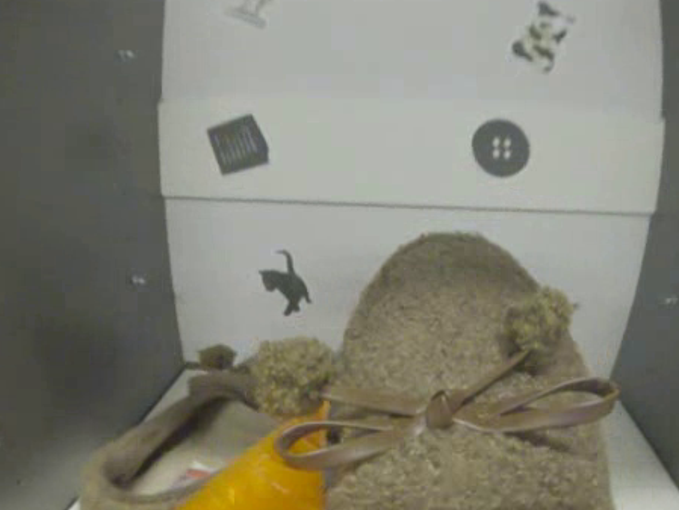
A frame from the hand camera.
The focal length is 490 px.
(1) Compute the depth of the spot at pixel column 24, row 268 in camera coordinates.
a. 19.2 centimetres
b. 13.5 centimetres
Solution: a
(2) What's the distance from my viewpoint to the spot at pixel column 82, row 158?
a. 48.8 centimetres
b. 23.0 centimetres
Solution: b
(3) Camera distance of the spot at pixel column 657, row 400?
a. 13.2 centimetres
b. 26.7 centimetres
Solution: b
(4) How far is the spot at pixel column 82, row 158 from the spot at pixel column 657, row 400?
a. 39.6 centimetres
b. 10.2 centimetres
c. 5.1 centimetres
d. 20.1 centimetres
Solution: a
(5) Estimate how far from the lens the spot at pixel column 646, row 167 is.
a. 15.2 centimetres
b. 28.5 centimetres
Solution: b
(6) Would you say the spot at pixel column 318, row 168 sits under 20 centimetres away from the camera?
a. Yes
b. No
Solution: b
